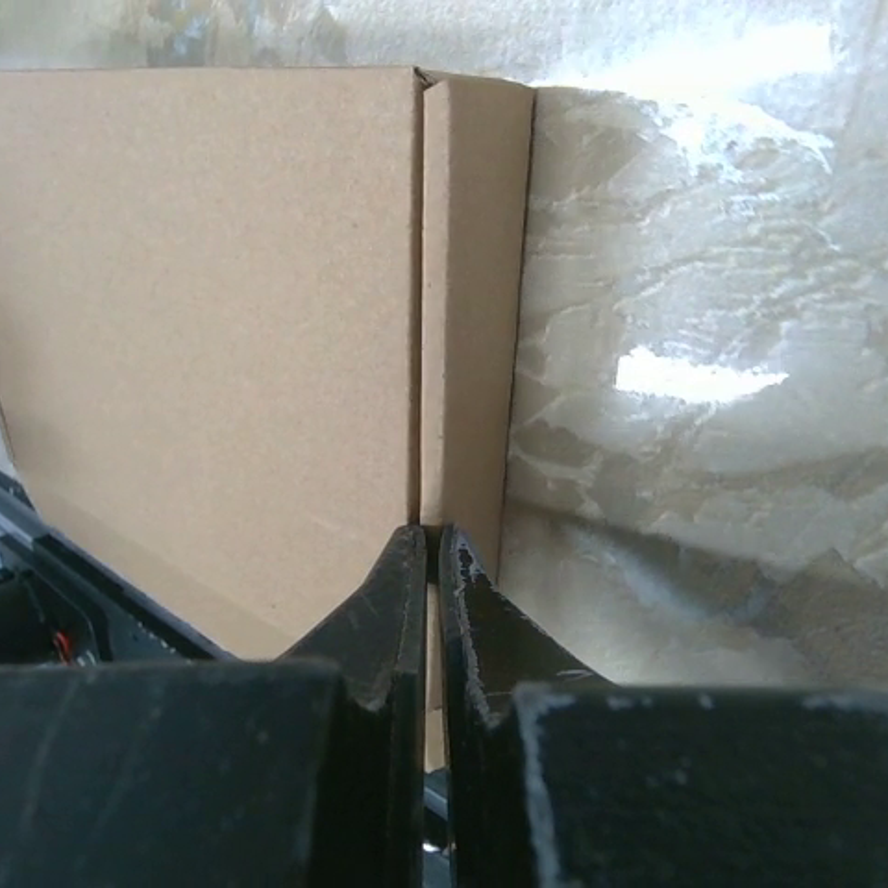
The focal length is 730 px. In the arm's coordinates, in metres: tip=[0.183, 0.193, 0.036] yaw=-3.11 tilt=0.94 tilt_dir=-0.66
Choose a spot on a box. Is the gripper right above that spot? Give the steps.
Box: at (239, 276)
Spot straight below the gripper: (522, 506)
Offset right in the image: about -0.043 m
Offset up in the image: about 0.050 m
Image right, in the arm's axes = (cos(yaw), sin(yaw)) = (cos(-3.11), sin(-3.11)) = (-1.000, -0.032)
Image up, in the arm's axes = (-sin(yaw), cos(yaw)) = (0.032, -1.000)
Move = offset right * image right + offset up * image up = -0.043 * (-1.000, -0.032) + 0.050 * (0.032, -1.000) = (0.045, -0.049) m
Goal = tip + move = (0.183, 0.193) + (0.045, -0.049) = (0.228, 0.144) m
Distance to move = sqrt(0.045^2 + (-0.049)^2) = 0.067 m
Lined up (within 0.02 m)? 0.067 >= 0.02, so no
